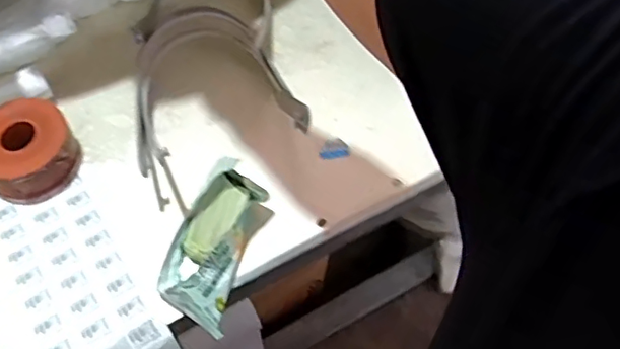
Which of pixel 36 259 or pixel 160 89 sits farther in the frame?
pixel 160 89

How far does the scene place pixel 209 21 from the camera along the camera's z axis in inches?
24.98

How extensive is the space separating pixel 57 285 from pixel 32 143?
148 millimetres

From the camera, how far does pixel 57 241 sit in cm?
54.7

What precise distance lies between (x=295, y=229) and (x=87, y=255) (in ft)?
0.68

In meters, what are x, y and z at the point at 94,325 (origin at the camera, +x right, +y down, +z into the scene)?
(-0.196, 0.136, 0.508)

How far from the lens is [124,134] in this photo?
619 mm

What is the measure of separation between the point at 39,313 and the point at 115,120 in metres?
0.23

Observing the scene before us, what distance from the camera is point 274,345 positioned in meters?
0.97

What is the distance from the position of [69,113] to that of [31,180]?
4.00 inches

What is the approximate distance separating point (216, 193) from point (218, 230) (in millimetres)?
45

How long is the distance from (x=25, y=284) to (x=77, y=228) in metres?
0.07

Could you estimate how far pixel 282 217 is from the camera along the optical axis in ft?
1.90

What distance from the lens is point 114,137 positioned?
61.6cm

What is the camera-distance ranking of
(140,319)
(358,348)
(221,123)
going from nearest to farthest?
(140,319), (221,123), (358,348)

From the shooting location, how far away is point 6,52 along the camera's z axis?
2.052 ft

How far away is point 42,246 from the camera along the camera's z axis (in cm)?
54.4

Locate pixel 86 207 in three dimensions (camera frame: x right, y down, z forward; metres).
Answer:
(-0.231, 0.034, 0.567)

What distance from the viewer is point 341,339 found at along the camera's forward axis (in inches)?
38.02

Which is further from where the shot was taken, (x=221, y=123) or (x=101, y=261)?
(x=221, y=123)

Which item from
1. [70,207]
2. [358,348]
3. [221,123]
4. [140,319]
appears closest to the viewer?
[140,319]

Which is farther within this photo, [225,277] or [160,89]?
[160,89]

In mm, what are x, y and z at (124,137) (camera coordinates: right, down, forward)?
(-210, -42, 618)
